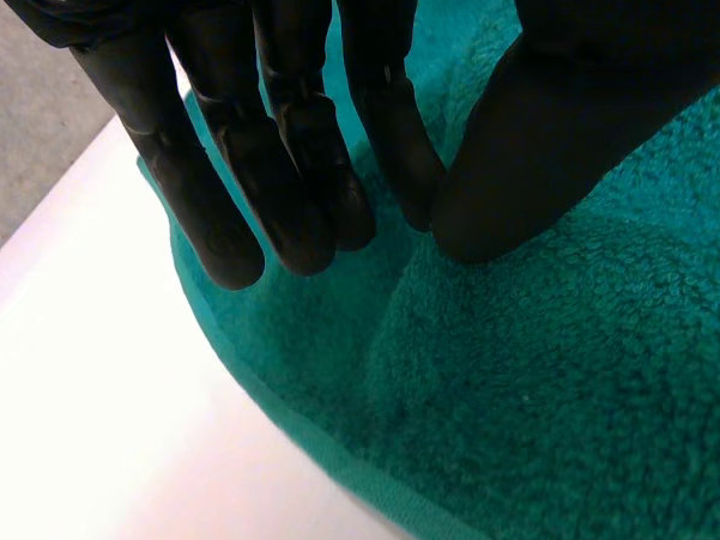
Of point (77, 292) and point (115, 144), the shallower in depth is point (77, 292).
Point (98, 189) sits 42.0 centimetres from the camera.
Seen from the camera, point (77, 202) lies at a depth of 43.6 centimetres.
